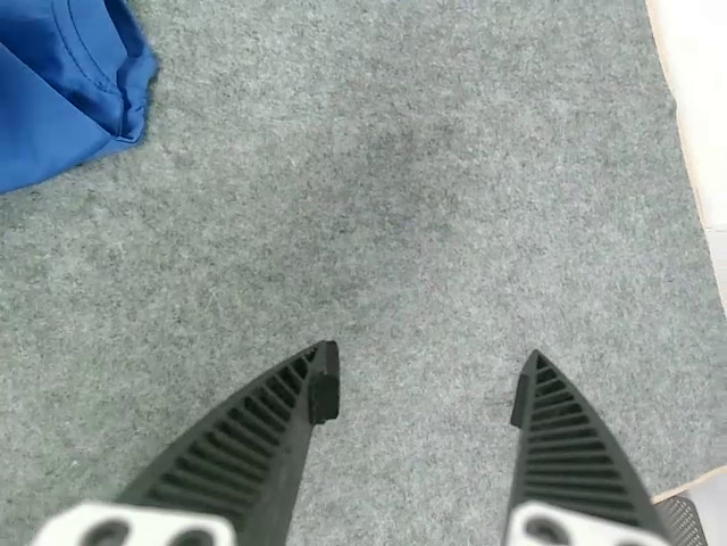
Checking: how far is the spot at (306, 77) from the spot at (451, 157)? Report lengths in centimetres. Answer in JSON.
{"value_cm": 11.2}
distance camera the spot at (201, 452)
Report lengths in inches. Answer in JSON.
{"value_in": 3.6}
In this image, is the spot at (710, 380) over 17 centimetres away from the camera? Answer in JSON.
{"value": true}
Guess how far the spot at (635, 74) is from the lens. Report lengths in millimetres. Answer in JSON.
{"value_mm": 424}
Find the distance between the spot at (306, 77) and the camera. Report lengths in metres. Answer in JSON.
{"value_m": 0.332}
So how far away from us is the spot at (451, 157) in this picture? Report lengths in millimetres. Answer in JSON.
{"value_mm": 361}
